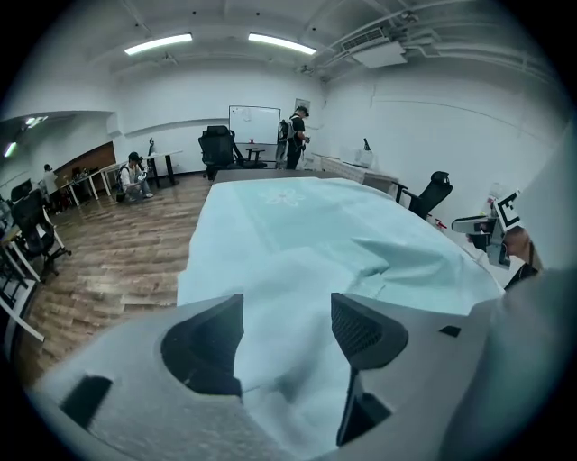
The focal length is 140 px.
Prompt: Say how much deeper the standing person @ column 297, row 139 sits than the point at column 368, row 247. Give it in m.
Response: 1.86

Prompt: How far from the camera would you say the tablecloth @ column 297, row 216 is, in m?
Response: 0.35

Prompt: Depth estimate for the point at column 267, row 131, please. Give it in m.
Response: 2.89

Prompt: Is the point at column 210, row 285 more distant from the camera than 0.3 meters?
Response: no

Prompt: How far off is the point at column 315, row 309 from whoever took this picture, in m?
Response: 0.16

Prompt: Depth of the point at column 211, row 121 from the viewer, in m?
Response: 2.67

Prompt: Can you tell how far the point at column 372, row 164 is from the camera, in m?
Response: 2.34

